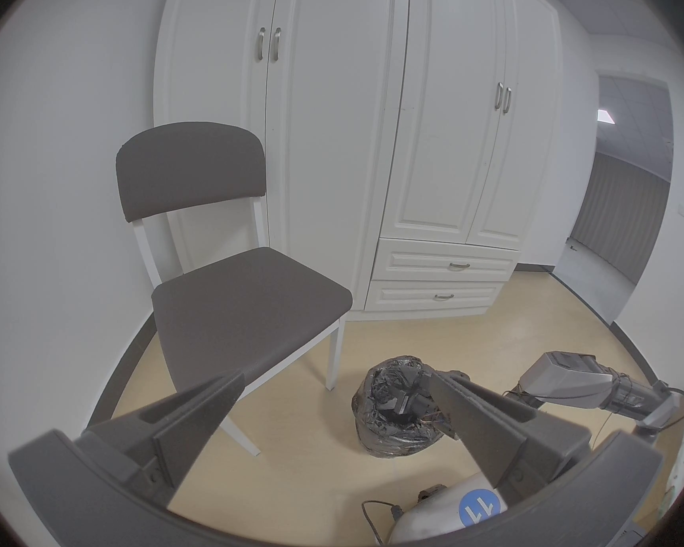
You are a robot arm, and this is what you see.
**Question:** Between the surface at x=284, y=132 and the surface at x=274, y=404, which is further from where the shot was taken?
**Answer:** the surface at x=274, y=404

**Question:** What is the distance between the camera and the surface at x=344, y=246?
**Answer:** 75.6 centimetres

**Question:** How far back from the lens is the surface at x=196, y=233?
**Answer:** 64.5 centimetres

